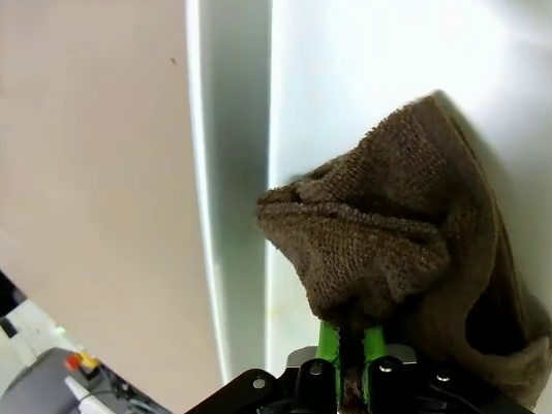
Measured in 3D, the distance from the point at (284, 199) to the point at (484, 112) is 7.3 centimetres.
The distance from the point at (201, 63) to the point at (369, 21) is 5.5 centimetres.
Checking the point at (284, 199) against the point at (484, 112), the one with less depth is the point at (484, 112).
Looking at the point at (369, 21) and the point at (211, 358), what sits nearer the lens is the point at (369, 21).
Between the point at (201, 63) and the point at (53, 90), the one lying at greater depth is the point at (53, 90).
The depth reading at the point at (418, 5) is 9.5 centimetres.
